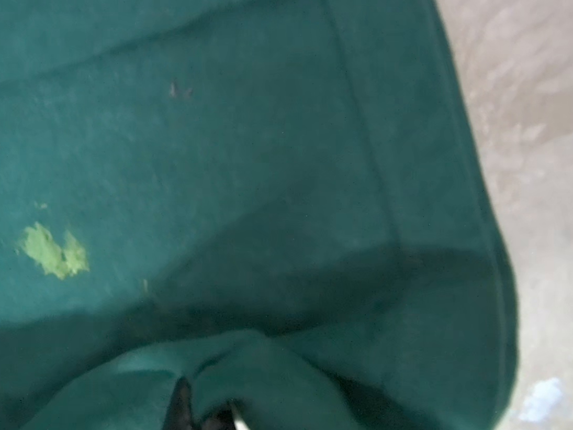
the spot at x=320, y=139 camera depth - 11.1 cm
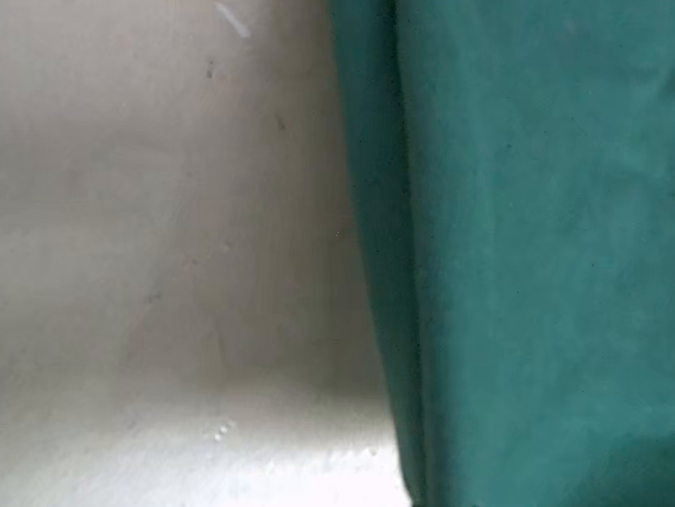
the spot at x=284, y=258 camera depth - 14.6 cm
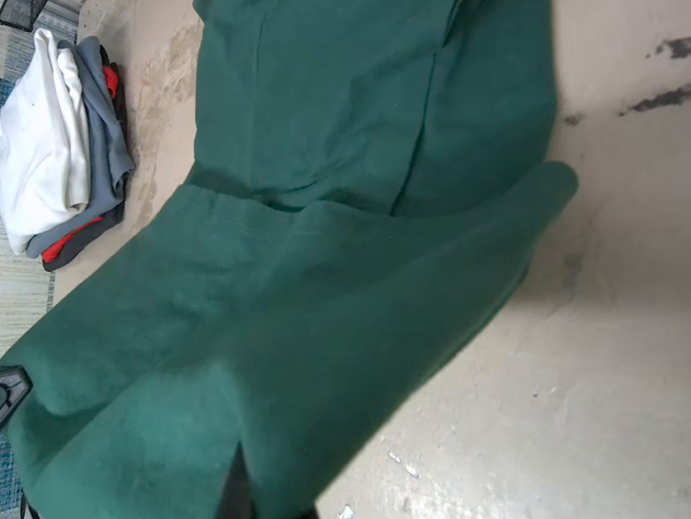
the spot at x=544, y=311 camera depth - 19.4 cm
